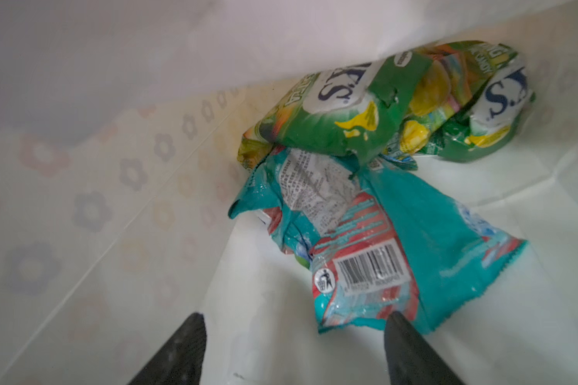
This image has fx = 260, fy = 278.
Operator: Teleop check: in the wrist view, should I jog up or down to line up with the green packet at (341, 113), and how far?
A. up 50 millimetres B. down 50 millimetres
Robot: A
Operator: Please check if the fingers are aligned to the teal packet at (395, 247) within 40 millimetres.
A. Yes B. No
Robot: B
Operator: For the green packet at (341, 113), what's the left/right correction for the gripper?
A. left 27 millimetres B. right 27 millimetres
Robot: B
Operator: Measured only along the gripper's pointing direction, how far away from the fingertips is the green packet at (341, 113)?
A. 153 millimetres B. 94 millimetres
Robot: B
